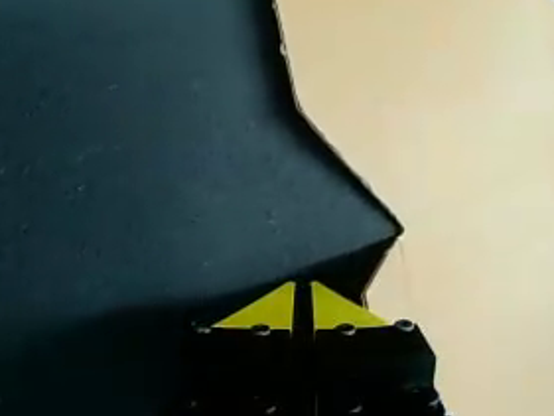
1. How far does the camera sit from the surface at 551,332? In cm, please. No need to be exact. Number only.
20
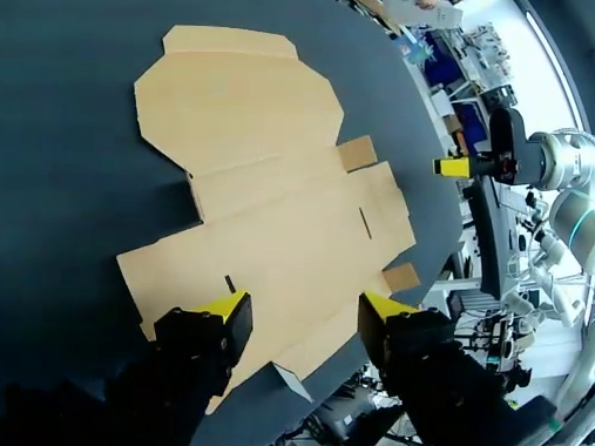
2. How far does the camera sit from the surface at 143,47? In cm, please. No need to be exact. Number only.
17
